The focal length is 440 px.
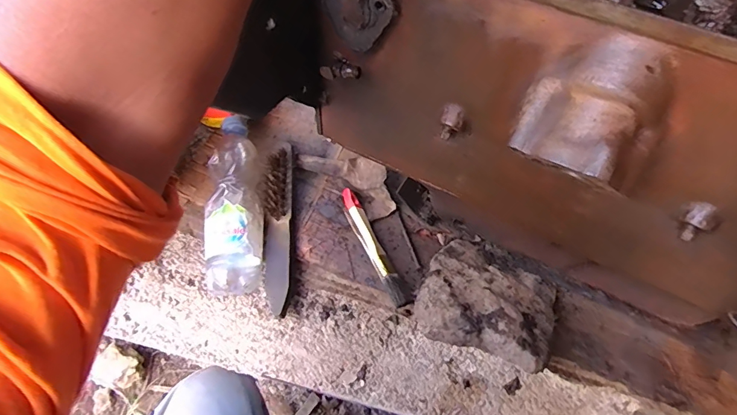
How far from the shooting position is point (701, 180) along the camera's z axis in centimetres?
30.0

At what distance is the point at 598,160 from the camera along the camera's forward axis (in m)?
0.263

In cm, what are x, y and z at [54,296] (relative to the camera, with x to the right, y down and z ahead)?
(-11.3, 3.2, 15.8)

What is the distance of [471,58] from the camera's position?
324 millimetres

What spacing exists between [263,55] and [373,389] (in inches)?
16.55

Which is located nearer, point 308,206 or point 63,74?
point 63,74

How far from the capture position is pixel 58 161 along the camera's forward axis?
0.151 meters

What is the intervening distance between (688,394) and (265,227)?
1.725 feet

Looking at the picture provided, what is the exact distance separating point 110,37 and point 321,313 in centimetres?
43.2

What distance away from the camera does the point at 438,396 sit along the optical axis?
1.805 feet

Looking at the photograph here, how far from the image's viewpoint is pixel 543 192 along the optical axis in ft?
1.232

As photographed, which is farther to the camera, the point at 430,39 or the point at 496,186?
the point at 496,186

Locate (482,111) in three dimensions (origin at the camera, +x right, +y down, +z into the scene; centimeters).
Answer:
(9.3, -7.8, 35.6)

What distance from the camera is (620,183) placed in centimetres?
28.5

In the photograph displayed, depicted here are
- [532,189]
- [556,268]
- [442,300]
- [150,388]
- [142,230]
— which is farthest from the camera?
[150,388]

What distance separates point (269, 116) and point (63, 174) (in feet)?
1.684

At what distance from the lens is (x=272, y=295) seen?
0.524m

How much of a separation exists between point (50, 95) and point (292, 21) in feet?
0.740

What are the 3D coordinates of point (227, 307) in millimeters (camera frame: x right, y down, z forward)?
(-176, 124, 543)

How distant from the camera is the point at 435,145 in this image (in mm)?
406

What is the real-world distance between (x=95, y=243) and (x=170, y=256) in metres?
0.425

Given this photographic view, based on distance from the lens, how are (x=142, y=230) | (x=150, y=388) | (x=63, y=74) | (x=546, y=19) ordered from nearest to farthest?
(x=63, y=74)
(x=142, y=230)
(x=546, y=19)
(x=150, y=388)

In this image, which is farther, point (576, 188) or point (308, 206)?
point (308, 206)
